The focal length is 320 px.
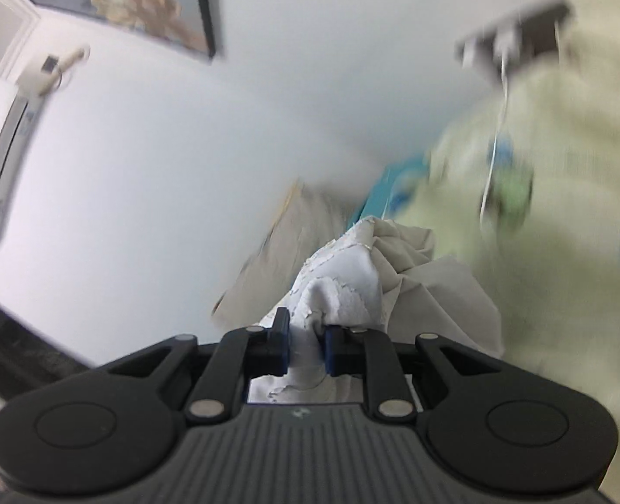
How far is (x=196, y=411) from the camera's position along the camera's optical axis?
5.6cm

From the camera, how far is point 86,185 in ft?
3.917

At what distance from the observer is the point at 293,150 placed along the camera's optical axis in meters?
1.351

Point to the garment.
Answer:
(340, 291)

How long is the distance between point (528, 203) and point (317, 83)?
0.813m

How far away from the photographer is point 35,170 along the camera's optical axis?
110.6 cm

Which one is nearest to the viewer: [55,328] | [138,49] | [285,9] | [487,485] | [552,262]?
[487,485]

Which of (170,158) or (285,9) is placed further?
(170,158)

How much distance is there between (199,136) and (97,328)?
1.078 m

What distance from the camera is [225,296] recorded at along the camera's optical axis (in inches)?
52.31

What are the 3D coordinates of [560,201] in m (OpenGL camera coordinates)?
(0.228, 0.043, -0.225)

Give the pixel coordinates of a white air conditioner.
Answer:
(5, 152)

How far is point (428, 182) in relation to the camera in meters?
0.428

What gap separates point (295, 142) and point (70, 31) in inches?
52.46

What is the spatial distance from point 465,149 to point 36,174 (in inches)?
67.66

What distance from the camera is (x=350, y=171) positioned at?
1.415m

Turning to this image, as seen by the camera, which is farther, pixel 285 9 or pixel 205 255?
pixel 205 255

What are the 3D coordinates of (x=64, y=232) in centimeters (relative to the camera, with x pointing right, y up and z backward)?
(-116.5, 8.1, -120.7)

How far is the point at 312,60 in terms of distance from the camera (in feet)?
2.501
